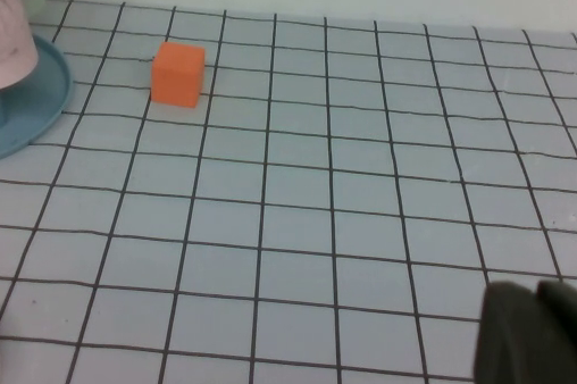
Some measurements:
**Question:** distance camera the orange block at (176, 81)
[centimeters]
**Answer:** Looks like 50.8 cm.

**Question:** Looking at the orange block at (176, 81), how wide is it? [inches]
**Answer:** About 1.5 in across.

